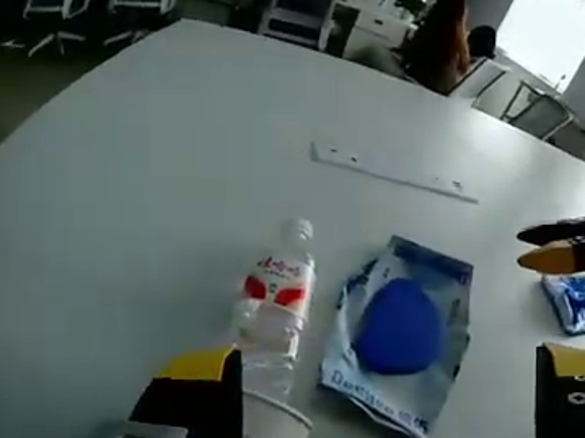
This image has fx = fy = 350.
Question: Give me the direct distance from the point at (373, 422) to the small blue wrapper @ (576, 302).
Answer: 34.7 cm

Question: Estimate the camera's range to the small blue wrapper @ (576, 302).
Answer: 34.3 cm

Question: Can you see whether the white table @ (103, 204) or the point at (349, 108) is farther from the camera?
Answer: the point at (349, 108)

